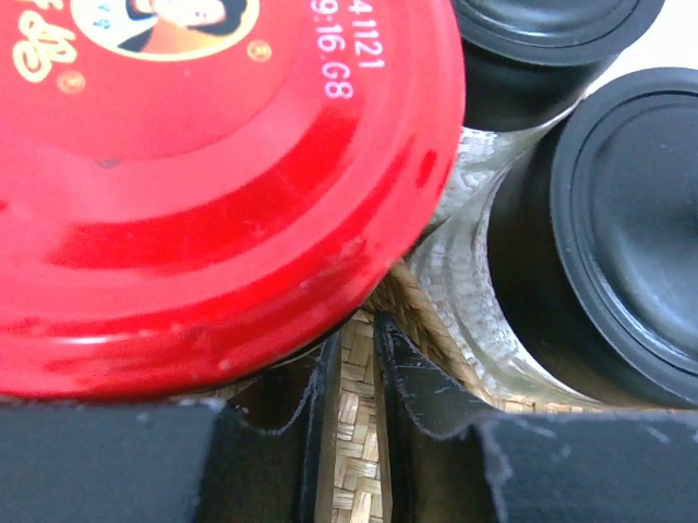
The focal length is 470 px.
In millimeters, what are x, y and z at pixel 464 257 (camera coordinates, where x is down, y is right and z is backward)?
(-1, 26, -108)

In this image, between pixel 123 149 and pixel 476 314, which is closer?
pixel 123 149

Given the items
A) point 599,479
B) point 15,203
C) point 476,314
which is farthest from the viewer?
point 476,314

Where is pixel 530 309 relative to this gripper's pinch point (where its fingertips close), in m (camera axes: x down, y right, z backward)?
(-0.011, 0.030, 0.066)

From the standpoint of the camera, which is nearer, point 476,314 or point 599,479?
point 599,479

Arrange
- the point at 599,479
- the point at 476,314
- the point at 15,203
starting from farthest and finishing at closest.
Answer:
the point at 476,314
the point at 15,203
the point at 599,479

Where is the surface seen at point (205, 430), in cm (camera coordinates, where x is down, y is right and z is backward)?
(1.4, -1.2, -3.9)

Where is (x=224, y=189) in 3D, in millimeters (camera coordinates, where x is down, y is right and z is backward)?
(-10, -18, -68)

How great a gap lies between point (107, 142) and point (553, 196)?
6.9 cm

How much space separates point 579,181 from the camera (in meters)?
0.078

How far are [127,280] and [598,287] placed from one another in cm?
7.0

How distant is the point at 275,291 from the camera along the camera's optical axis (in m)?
0.067

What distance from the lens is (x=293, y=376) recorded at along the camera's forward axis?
0.304 ft

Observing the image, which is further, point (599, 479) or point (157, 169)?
point (157, 169)

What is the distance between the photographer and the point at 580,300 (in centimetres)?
7.3

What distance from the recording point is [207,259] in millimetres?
66

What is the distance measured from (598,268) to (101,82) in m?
0.082

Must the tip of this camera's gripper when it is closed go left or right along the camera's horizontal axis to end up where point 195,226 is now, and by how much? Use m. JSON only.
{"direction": "left", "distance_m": 0.024}

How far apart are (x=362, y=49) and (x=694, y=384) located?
0.075 meters

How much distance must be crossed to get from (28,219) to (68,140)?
1.3 cm

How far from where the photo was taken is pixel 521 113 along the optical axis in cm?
9.5

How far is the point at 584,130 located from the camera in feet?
0.263

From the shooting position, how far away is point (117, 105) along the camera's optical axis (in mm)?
69

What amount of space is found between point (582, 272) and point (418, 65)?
0.140 feet

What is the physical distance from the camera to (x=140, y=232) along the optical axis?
2.56 inches

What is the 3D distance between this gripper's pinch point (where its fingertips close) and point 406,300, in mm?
28
